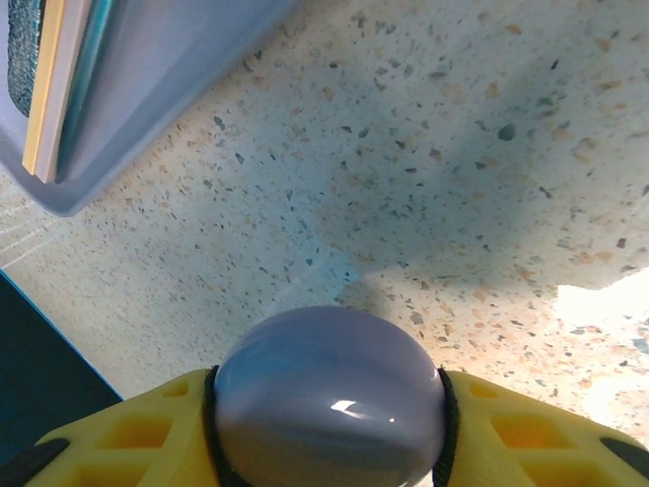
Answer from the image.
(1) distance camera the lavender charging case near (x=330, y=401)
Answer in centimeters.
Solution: 7.1 centimeters
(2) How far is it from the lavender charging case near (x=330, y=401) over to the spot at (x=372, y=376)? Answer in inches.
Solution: 0.3 inches
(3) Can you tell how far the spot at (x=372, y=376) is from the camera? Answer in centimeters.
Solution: 7.2 centimeters
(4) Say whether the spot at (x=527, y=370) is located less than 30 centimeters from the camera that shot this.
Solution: Yes
